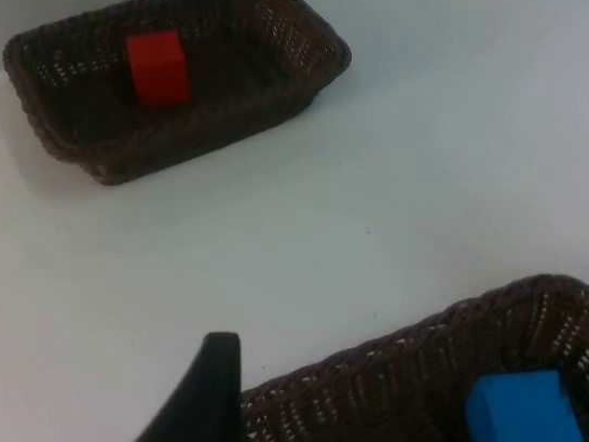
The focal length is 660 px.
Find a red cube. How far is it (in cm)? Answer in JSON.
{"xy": [155, 53], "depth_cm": 61.5}
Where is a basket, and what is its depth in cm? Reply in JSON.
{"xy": [261, 53], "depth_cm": 70.7}
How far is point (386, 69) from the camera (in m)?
0.71
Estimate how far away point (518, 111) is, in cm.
66.3
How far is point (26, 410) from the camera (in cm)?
46.8
